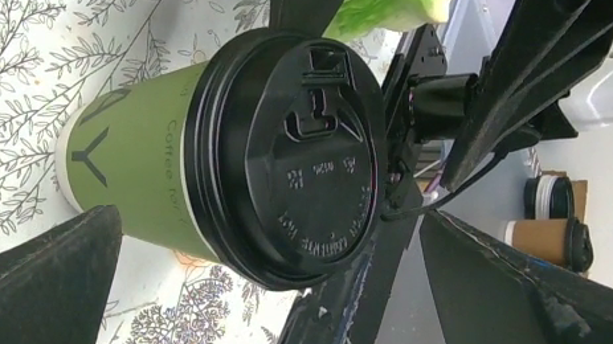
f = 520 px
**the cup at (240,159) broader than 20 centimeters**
No

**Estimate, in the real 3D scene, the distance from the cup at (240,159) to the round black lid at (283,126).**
2.0 centimeters

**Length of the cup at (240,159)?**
11.4 centimeters

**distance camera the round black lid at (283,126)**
15.8 centimeters

